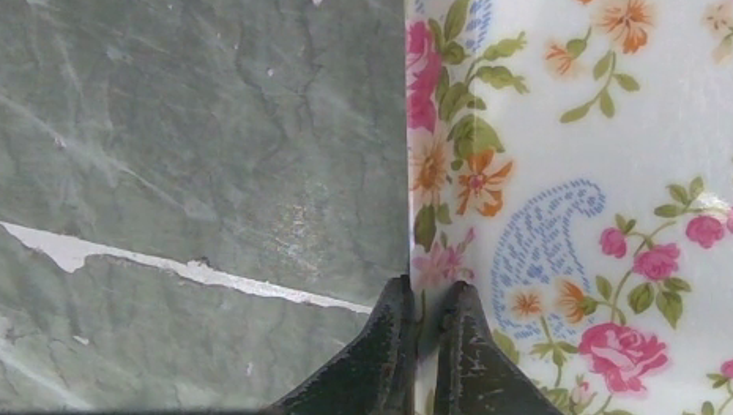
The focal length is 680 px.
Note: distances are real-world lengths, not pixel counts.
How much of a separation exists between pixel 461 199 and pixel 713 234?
0.052m

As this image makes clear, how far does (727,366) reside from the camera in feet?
0.457

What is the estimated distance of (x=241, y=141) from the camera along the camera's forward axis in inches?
5.97

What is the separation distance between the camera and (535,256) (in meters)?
0.141

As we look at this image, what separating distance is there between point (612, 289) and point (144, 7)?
113 mm

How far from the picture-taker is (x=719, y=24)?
0.373 ft

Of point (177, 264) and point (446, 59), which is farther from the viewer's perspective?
point (177, 264)

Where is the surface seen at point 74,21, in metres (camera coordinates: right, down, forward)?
(-0.059, -0.038, 0.151)

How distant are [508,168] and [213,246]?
72mm

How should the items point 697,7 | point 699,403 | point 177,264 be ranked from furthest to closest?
1. point 177,264
2. point 699,403
3. point 697,7

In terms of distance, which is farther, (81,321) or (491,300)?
(81,321)

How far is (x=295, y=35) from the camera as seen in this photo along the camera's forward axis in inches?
5.49

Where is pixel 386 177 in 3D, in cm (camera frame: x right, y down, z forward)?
(0.5, -0.6, 14.6)

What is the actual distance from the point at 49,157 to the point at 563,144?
11.5 centimetres

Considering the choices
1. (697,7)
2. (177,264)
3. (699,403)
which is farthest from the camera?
(177,264)

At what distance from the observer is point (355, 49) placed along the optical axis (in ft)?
0.451

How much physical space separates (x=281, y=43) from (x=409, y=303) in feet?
0.192

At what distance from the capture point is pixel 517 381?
0.290ft

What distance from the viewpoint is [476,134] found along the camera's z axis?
135 millimetres

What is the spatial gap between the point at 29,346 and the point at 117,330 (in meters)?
0.027

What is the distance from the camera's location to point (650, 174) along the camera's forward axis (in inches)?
5.03

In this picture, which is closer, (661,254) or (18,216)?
(661,254)

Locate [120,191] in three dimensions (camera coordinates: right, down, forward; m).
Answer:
(-0.055, -0.004, 0.165)
